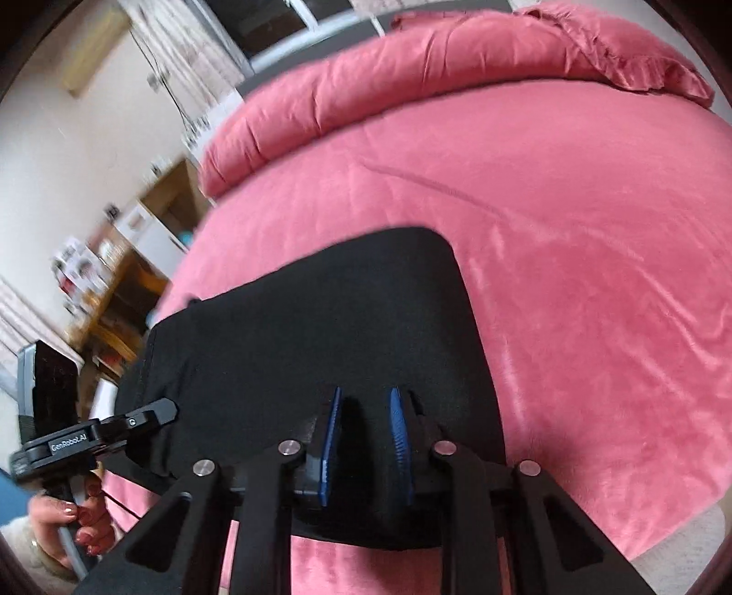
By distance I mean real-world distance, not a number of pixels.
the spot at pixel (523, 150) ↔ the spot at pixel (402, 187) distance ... 15.4 centimetres.
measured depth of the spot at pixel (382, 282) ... 15.1 centimetres.
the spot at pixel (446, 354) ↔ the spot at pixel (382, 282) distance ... 5.3 centimetres.
